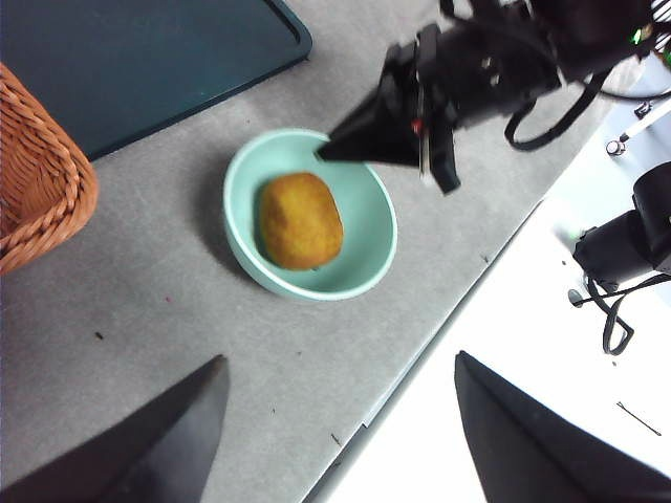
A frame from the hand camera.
Q1. What distance is the bowl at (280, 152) from the robot's fingertips, in cm?
A1. 24.2 cm

